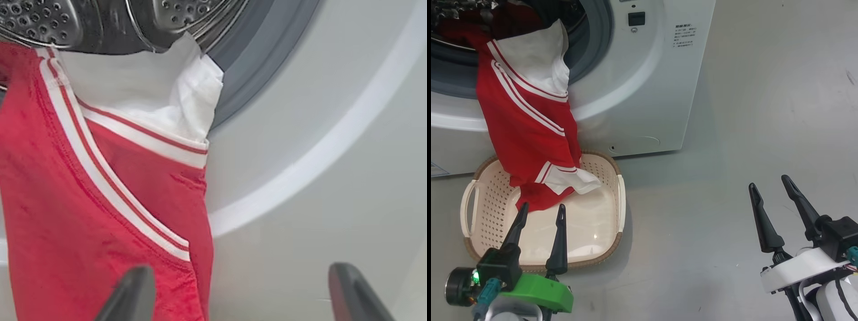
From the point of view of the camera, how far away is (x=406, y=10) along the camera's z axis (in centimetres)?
25.8

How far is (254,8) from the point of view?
0.857 feet

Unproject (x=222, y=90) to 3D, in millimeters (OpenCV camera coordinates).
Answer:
(6, -40, 270)

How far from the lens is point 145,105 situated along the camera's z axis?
10.90 inches

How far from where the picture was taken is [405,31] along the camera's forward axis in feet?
0.861

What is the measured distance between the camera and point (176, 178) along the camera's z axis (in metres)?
0.244

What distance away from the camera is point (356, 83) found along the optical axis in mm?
277

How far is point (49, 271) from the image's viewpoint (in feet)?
0.813

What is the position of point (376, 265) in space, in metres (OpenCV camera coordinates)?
(0.138, 0.088, 0.363)

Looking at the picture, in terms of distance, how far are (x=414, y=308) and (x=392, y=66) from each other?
0.374m

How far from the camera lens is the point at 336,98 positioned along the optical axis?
0.280 m

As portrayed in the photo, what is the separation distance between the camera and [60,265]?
246mm

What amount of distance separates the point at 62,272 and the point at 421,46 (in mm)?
240

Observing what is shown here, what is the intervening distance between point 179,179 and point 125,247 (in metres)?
0.046

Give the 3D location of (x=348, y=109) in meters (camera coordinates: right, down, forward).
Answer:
(0.085, -0.032, 0.284)

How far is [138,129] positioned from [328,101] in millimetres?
117

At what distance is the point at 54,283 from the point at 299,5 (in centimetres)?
20.4
